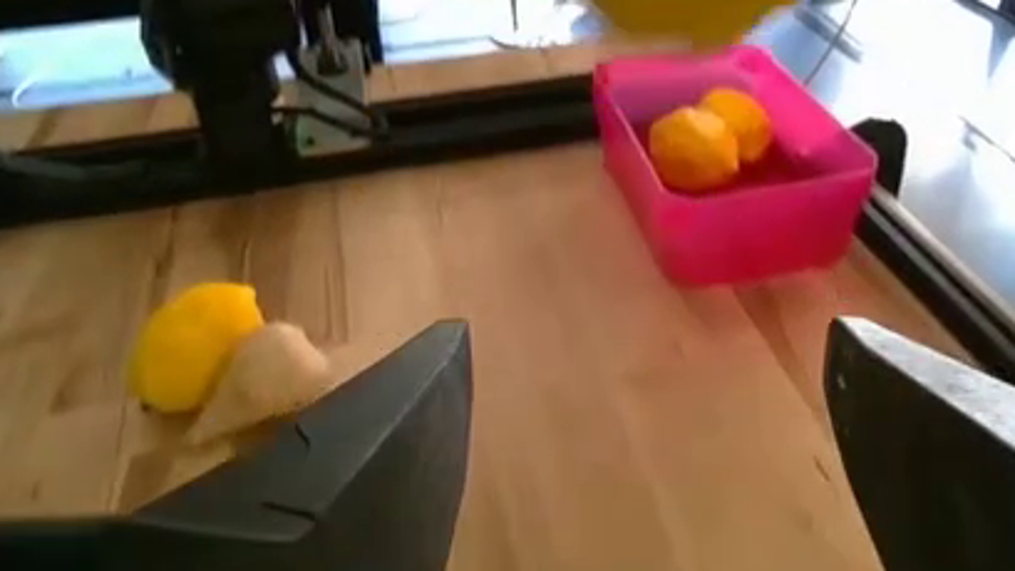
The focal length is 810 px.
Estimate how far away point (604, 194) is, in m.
0.543
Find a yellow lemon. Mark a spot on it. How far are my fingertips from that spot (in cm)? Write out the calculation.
Where the fingertips would meet: pixel (668, 353), depth ≈ 10.9 cm
Yellow lemon: pixel (207, 316), depth ≈ 37.8 cm
Forward = object depth - fingertip depth = 37.8 - 10.9 = 26.9 cm
Right of the fingertips ≈ -19.1 cm
Down from the fingertips ≈ 2.9 cm
Total distance = √(forward² + right² + down²) = √(26.9² + (-19.1)² + 2.9²) = 33.1 cm
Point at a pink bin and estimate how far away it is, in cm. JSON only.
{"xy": [768, 227], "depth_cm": 43.6}
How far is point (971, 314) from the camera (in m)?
0.415
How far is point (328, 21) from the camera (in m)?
0.679
